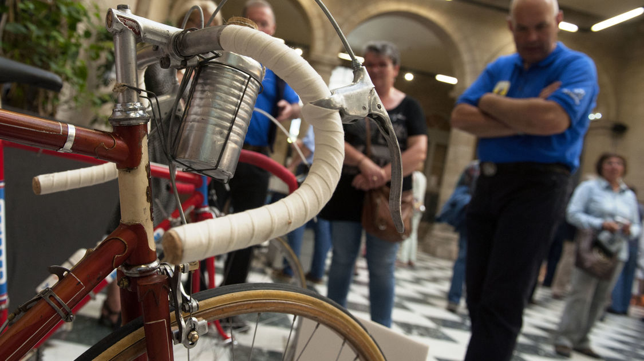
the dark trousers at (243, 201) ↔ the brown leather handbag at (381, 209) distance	2 ft
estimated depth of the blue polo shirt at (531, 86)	8 ft
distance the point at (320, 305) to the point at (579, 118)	5 ft
